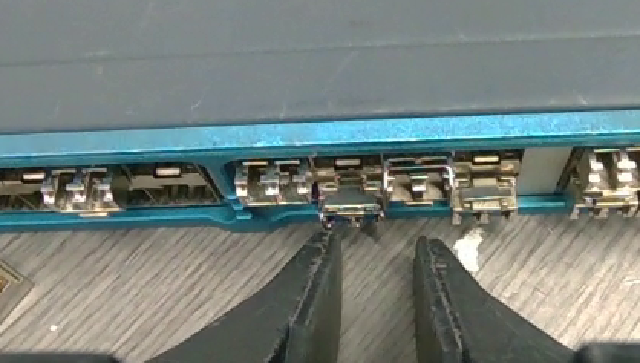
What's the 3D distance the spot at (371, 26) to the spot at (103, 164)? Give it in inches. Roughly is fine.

Roughly 2 in.

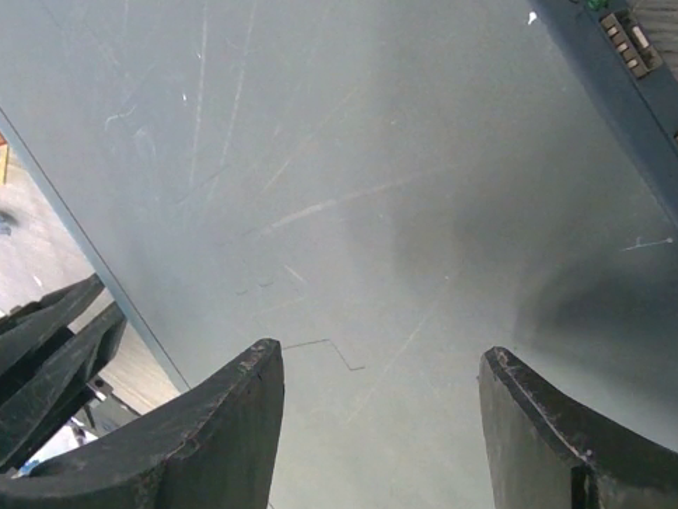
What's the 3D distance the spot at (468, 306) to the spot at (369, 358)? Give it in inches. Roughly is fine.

Roughly 2 in.

